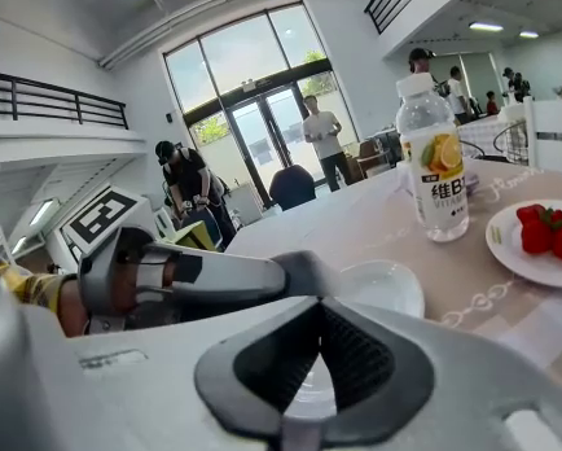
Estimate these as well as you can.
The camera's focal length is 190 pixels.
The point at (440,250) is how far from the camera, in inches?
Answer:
About 7.0 in.
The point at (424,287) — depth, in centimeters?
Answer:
About 15.5 cm.
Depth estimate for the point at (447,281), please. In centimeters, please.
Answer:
About 14.3 cm.
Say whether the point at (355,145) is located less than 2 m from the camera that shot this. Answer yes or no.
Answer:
No.
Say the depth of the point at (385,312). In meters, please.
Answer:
About 0.082 m.
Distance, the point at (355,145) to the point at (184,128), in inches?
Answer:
About 138.8 in.
